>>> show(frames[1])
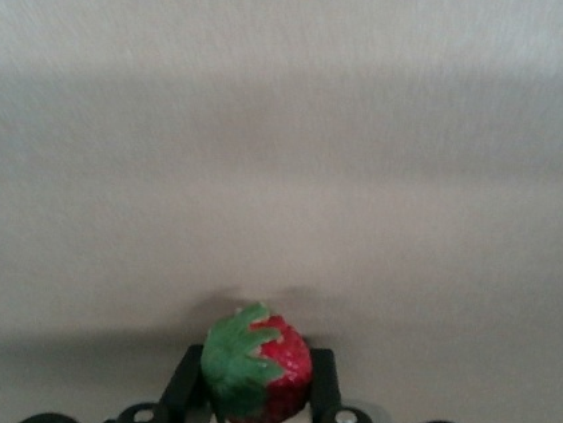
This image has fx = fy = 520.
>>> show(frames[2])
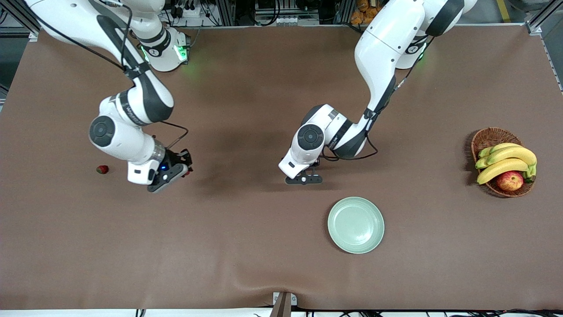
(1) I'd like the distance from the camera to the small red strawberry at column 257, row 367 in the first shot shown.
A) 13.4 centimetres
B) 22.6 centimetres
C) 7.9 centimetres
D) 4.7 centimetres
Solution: A)
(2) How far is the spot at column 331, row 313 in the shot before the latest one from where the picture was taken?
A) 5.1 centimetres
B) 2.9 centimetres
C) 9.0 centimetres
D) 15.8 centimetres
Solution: D)
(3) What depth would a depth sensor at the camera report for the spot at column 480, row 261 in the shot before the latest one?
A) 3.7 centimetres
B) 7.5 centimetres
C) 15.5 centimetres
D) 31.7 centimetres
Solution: C)
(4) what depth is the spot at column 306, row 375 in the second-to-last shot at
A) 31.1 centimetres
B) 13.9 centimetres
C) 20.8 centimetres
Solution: B)
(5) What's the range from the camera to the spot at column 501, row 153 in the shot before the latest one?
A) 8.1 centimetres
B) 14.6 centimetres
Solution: B)
